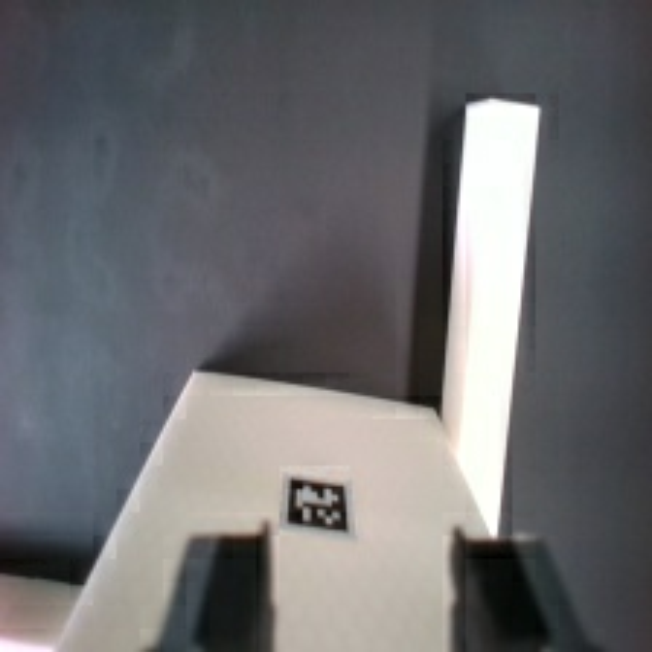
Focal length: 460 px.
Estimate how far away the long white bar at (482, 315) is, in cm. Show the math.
Real span: about 3.2 cm
Opposite edges: (450, 313), (520, 319)
Apparent span = sqrt((520 - 450)^2 + (319 - 313)^2) = 70 px
Depth = focal length * real span / apparent span = 460 * 3.2 / 70 = 21.0 cm
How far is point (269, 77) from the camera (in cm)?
21.0
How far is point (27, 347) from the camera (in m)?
0.220
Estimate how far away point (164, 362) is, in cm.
22.3
